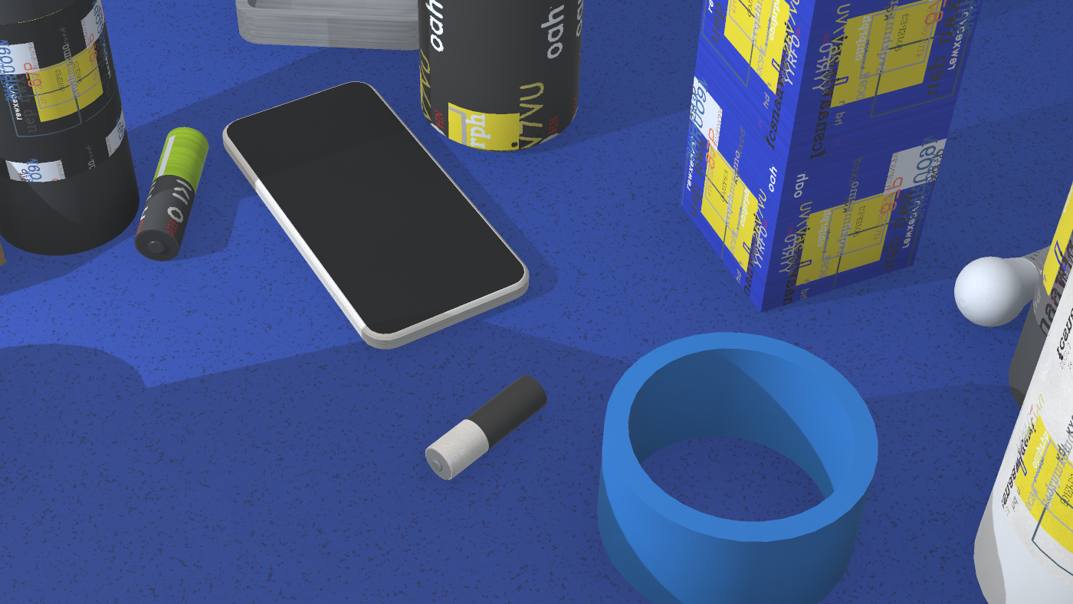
How far are the battery at (486, 427) and the phone at (375, 215) from each other? Tell me briefly. Approximately 5.1 inches.
Estimate depth: the battery at (486, 427). Answer in a sentence. It's about 23.4 inches away.
So how far away from us is the bulb at (998, 287) in this picture? Answer in a sentence. It's 25.0 inches away.
Which one's further back, the spot at (736, 359) or the phone at (375, 215)? Answer in a sentence. The phone at (375, 215) is the more distant one.
is the spot at (401, 264) closer than 51 inches to the camera yes
I'm wondering how far the spot at (518, 83) is from the bulb at (998, 287). Tell me briefly. ~8.4 inches
Which one is closer to the lens, the spot at (518, 83) or the spot at (842, 444), in this image? Tell me briefly. The spot at (842, 444), it seems.
Please estimate how far the spot at (829, 180) lies from the spot at (401, 264). Tell me briefly. Roughly 6.8 inches in a straight line.
